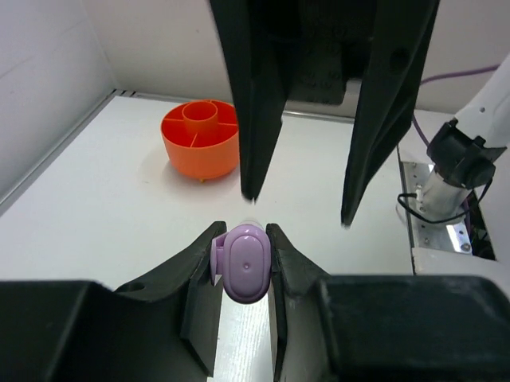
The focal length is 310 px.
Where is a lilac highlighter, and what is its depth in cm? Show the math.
Position in the image: (241, 251)
Edges: (240, 224), (240, 302)
Size in pixels = 302 - 224 = 78 px
Real size: about 2.2 cm
Depth = focal length * real size / size in pixels = 310 * 2.2 / 78 = 8.7 cm
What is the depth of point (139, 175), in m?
0.60
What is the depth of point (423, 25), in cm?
11.9
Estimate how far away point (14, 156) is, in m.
0.61
